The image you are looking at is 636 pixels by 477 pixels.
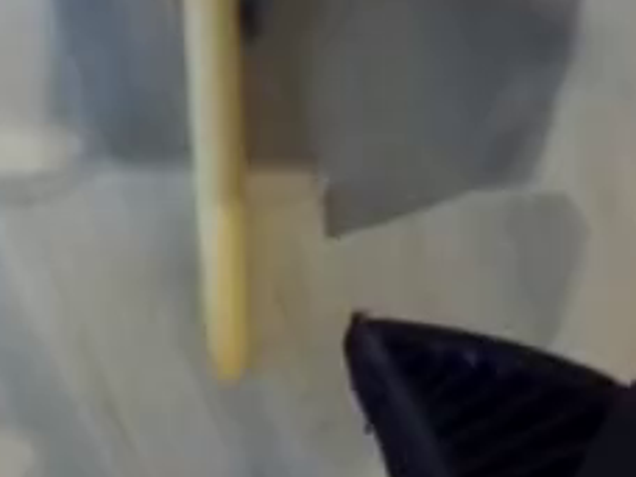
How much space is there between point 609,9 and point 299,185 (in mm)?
68

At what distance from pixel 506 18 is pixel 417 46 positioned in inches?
0.68

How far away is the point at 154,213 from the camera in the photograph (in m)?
0.224

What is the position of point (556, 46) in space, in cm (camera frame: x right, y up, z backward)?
(4.5, 3.8, -21.7)

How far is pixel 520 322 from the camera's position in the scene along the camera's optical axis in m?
0.252

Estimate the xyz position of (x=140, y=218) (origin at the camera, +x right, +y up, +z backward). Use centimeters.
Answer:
(-3.9, 0.4, -22.5)

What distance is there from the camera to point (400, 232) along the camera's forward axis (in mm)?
235

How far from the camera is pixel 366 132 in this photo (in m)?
0.221

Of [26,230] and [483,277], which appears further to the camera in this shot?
[483,277]

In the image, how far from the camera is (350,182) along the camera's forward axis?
8.93 inches

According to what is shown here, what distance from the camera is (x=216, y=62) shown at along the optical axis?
0.201m

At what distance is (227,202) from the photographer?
21.8 centimetres

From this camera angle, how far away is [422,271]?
24.1 centimetres

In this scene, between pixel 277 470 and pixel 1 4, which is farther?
pixel 277 470

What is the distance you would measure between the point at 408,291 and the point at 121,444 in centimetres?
8.2

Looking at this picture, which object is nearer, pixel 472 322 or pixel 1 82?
pixel 1 82

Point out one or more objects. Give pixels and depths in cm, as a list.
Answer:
- tan-yellow pen (213, 124): 20.8 cm

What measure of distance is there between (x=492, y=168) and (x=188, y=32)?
0.239ft
